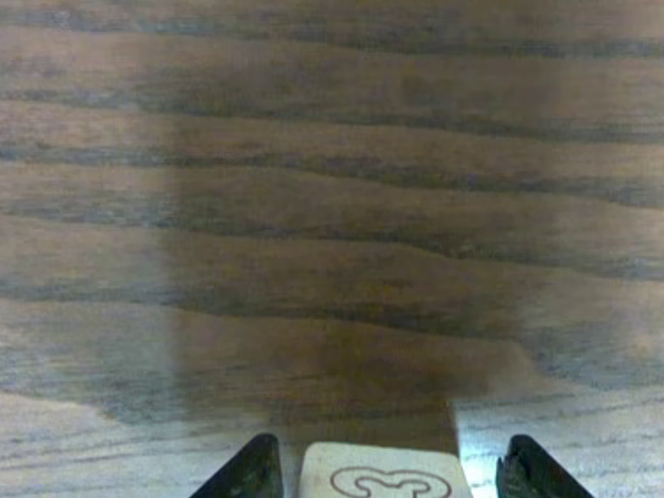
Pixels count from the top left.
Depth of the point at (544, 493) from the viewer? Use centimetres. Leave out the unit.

6.9

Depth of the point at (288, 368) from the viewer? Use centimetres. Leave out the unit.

10.7

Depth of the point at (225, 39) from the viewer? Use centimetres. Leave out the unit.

10.1

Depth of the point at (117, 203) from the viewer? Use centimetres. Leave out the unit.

10.5

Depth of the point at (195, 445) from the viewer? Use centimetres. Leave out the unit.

11.0

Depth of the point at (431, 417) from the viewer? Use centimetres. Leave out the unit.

10.7

